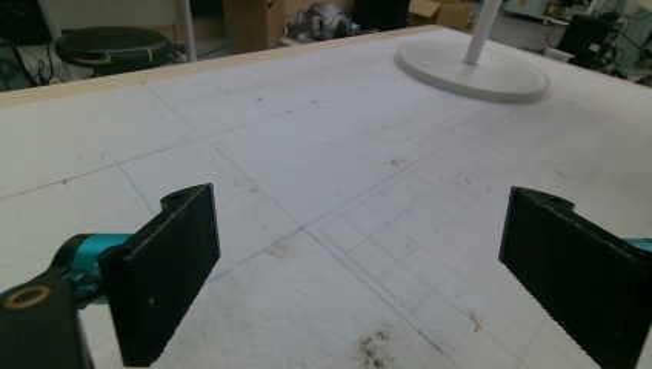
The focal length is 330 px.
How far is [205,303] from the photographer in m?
0.16

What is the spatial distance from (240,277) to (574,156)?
328mm

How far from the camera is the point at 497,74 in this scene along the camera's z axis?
1.499ft

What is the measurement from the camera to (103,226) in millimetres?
189

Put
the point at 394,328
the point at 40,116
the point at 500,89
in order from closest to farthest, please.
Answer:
the point at 394,328 < the point at 40,116 < the point at 500,89

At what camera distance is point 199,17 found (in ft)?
8.21

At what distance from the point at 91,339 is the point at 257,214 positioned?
103 mm

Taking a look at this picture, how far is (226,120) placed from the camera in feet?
1.00

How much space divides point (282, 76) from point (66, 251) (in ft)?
1.21

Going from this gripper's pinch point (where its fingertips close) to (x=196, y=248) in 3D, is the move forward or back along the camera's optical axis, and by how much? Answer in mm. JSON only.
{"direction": "back", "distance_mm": 27}

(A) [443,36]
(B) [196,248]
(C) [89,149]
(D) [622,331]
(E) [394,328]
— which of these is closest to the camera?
(D) [622,331]

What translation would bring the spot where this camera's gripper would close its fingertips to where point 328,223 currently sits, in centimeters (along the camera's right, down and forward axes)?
(-0.8, 1.7, 9.7)

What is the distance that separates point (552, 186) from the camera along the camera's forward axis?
0.27 meters

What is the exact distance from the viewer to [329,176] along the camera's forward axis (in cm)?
25.2

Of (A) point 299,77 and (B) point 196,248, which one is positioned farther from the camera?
(A) point 299,77

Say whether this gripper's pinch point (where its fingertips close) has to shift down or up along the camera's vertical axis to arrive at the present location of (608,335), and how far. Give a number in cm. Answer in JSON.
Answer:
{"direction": "down", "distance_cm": 2.1}

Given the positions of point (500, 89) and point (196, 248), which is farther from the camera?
point (500, 89)

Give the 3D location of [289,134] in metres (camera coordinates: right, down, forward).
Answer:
(-0.032, -0.044, 0.295)

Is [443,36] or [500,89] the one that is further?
[443,36]

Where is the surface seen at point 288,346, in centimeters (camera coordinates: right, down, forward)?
(-1.7, 7.1, 14.6)

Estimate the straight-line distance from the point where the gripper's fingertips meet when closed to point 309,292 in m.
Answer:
0.07

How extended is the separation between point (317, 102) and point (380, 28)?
2215mm

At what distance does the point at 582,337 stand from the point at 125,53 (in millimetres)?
1194

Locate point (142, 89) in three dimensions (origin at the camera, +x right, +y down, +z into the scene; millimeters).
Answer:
(-188, -97, 338)

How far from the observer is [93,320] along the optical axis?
139 mm

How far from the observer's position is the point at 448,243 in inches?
8.17

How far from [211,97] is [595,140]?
1.340ft
